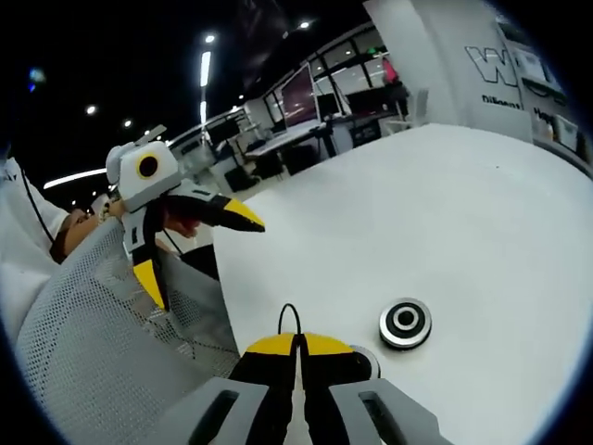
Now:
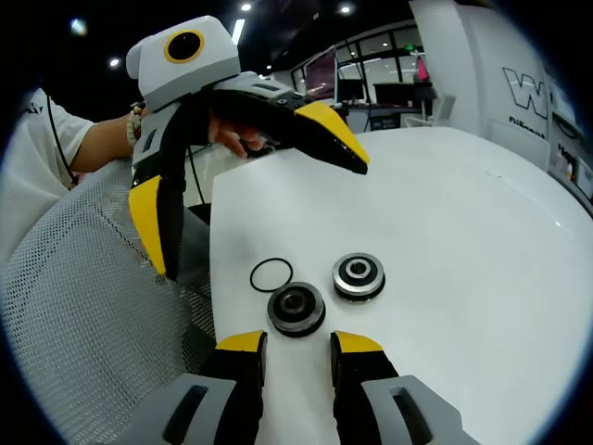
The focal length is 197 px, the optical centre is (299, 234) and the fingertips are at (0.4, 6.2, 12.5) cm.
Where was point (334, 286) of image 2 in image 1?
[382, 338]
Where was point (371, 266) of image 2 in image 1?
[418, 314]
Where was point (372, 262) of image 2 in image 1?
[419, 308]
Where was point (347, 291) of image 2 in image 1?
[397, 344]
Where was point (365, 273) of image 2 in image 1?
[414, 323]
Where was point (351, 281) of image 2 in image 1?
[400, 333]
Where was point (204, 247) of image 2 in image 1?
[207, 300]
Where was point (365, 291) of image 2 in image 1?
[415, 342]
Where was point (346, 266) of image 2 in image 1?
[393, 317]
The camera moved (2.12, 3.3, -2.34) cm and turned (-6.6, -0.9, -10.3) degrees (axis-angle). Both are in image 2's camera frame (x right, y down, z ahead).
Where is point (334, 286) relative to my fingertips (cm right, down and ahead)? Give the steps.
In image 1: (382, 338)
Lens distortion: too large to triangulate
Estimated depth ≈ 15.4 cm
Right of the camera ≈ 2.9 cm
Down from the camera ≈ 4.2 cm
From the fingertips = (right, down, depth) − fingertips = (2.9, 4.2, 15.4) − (0.4, 6.2, 12.5) = (2.5, -2.0, 2.9) cm
Between the fingers? no
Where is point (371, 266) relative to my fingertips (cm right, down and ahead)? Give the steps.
In image 1: (418, 314)
Lens distortion: too large to triangulate
Estimated depth ≈ 14.8 cm
Right of the camera ≈ 5.7 cm
Down from the camera ≈ 2.6 cm
From the fingertips = (right, down, depth) − fingertips = (5.7, 2.6, 14.8) − (0.4, 6.2, 12.5) = (5.3, -3.6, 2.3) cm
Between the fingers? no
